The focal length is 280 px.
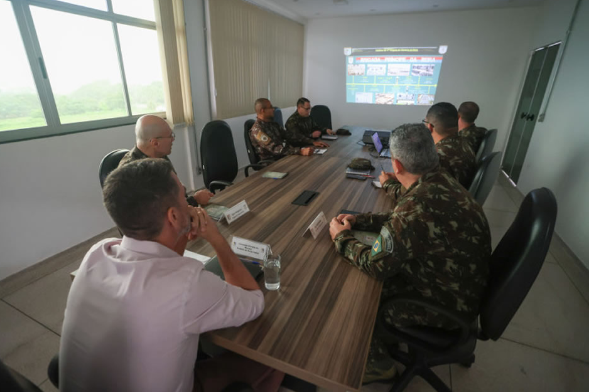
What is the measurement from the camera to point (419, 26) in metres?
5.83

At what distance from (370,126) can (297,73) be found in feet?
7.06

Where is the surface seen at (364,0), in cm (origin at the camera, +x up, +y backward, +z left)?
(330, -478, -118)

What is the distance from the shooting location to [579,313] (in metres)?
2.07

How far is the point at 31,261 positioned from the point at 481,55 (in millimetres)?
7555

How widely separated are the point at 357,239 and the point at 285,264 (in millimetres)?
393

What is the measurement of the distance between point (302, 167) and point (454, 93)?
5.04m

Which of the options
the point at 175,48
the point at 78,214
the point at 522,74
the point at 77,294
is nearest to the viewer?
the point at 77,294

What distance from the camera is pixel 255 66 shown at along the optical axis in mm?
5030

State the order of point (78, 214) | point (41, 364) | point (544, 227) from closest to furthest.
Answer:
point (544, 227) < point (41, 364) < point (78, 214)

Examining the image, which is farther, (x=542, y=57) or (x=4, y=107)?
(x=542, y=57)

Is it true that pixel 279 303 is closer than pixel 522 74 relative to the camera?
Yes

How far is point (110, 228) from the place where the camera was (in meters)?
3.06

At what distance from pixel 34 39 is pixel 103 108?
0.76m

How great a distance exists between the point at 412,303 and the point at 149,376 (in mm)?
960

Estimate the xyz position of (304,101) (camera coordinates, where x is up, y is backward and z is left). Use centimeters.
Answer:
(138, -410, -14)

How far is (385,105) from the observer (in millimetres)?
6558

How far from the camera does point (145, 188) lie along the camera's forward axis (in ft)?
2.51

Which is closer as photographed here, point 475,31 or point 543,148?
point 543,148

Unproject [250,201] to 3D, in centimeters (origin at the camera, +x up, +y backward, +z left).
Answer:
(-3, -189, 30)

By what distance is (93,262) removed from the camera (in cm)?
76

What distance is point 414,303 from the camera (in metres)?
1.13

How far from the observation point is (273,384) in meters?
1.03
